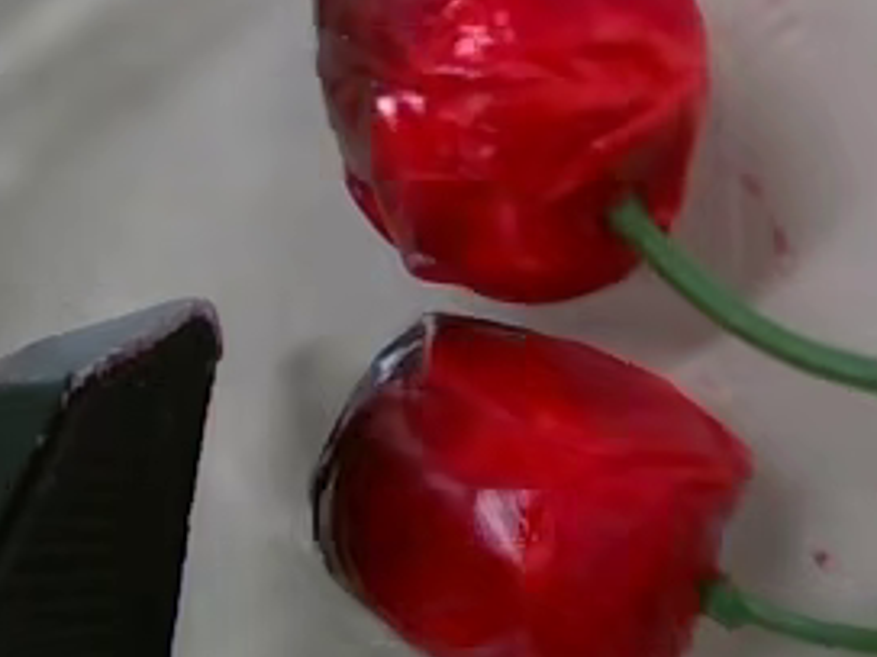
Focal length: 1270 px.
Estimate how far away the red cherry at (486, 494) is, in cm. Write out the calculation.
True span ≈ 3.0 cm
Edges: (332, 433), (703, 581)
Span in the image = √((703 - 332)² + (581 - 433)²) = 399 px
Depth = focal length × true span / span in the image = 1270 × 3.0 / 399 = 9.5 cm
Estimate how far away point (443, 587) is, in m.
0.091
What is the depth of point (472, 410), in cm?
9.2
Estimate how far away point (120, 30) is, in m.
0.117
